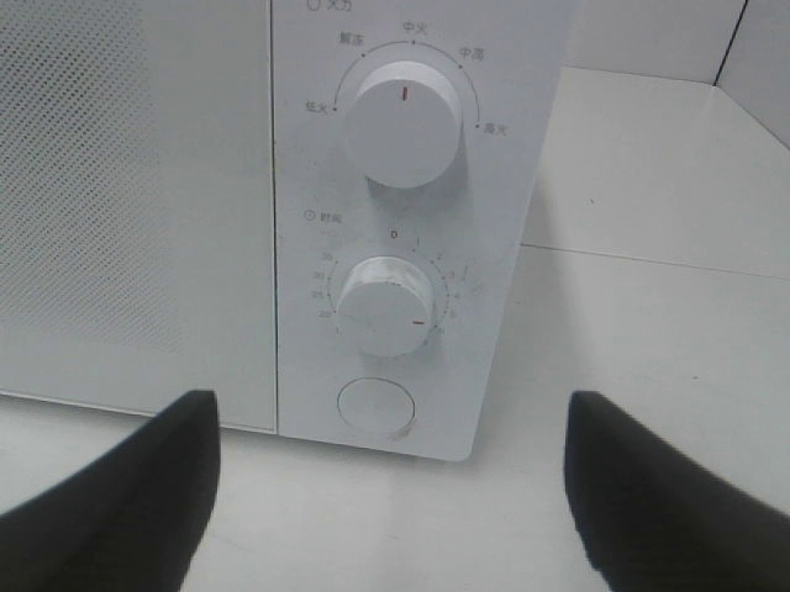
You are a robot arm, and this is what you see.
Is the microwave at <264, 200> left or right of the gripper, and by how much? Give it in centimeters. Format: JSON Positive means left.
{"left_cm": 4.7}
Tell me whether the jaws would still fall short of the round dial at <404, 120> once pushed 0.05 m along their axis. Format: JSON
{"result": true}
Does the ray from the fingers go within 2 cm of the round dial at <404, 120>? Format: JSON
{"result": false}
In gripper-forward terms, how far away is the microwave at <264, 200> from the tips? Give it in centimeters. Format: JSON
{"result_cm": 12.8}
